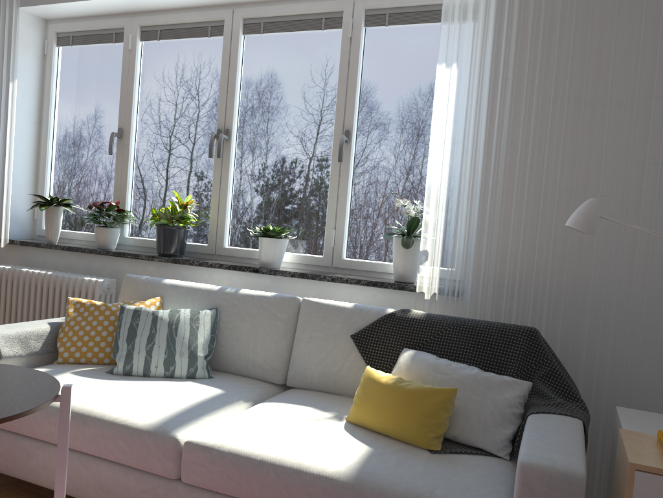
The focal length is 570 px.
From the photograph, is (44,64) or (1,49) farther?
(44,64)

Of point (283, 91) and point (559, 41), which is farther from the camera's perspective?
point (283, 91)

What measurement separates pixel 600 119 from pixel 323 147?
1.43m

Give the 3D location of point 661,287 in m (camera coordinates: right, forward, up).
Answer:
(1.32, 2.29, -0.11)

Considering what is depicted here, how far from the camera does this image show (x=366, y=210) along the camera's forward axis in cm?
312

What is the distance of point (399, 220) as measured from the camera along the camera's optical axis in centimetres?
305

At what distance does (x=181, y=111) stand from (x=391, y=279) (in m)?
1.71

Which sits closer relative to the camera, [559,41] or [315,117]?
[559,41]

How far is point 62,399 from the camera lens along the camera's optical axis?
1.50 m

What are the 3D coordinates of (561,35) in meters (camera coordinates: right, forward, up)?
(0.98, 2.44, 0.95)

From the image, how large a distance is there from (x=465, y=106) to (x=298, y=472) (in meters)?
1.74

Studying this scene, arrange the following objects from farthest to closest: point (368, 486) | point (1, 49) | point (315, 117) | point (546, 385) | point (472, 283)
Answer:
1. point (1, 49)
2. point (315, 117)
3. point (472, 283)
4. point (546, 385)
5. point (368, 486)

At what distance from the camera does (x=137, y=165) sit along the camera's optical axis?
3.71 metres

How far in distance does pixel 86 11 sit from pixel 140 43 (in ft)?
1.41

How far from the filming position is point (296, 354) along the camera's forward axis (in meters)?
2.56

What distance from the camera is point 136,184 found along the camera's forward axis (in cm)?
371

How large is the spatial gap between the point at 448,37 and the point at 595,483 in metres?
2.03

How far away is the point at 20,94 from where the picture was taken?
3826 millimetres

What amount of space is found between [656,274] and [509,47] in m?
1.13

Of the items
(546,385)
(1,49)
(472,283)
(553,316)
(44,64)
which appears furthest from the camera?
(44,64)

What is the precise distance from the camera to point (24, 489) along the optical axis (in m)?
2.35

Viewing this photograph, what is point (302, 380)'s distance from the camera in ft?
8.30

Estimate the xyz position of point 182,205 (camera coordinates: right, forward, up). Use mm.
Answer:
(-866, 3331, 308)
